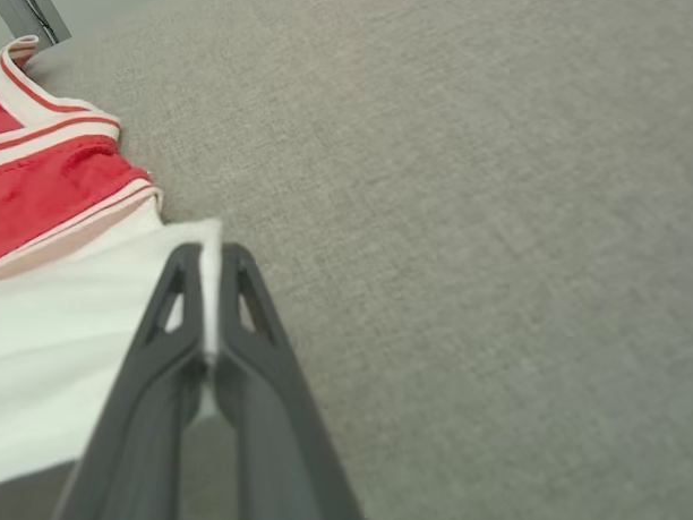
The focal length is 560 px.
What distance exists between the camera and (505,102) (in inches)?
7.96

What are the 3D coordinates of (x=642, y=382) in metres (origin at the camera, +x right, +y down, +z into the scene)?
(0.063, 0.026, 0.138)

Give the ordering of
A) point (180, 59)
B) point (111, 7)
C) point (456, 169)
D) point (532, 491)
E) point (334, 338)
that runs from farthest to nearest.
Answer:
point (111, 7) > point (180, 59) > point (456, 169) > point (334, 338) > point (532, 491)

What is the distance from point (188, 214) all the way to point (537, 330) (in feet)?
0.376

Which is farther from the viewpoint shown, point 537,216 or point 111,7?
point 111,7

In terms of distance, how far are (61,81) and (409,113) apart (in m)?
0.217

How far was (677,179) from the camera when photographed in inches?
6.72

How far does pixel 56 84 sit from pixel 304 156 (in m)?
0.194

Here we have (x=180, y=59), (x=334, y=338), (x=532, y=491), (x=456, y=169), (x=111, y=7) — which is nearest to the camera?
(x=532, y=491)

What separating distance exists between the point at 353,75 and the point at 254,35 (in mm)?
76

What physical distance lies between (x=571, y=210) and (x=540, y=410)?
60 millimetres

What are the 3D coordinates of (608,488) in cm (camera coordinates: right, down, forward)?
(5.1, 4.5, 12.6)

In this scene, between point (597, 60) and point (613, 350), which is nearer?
point (613, 350)

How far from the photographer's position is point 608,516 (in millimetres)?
123

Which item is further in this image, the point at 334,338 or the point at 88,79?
the point at 88,79

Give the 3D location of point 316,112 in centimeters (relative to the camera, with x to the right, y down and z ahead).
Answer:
(-1.2, -5.8, 21.8)

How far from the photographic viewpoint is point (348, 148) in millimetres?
200

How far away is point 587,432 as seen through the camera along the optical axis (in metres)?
0.133

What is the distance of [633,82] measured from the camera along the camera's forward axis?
19.9cm

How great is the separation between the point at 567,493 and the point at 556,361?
0.030 meters

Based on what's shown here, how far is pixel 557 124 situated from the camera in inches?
7.54

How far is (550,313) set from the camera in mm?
152

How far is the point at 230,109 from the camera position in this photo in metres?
0.231
